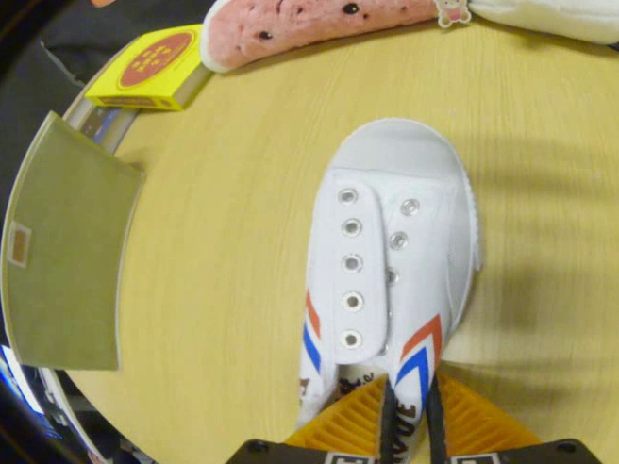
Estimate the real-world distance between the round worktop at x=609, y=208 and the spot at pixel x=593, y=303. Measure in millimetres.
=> 69
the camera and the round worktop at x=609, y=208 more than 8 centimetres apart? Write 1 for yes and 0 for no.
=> 1
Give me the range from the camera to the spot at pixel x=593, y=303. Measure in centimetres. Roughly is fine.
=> 11
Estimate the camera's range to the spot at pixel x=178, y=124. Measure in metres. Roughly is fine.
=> 0.36
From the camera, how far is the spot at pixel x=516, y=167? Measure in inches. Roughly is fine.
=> 6
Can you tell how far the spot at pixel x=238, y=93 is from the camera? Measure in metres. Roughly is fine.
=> 0.32
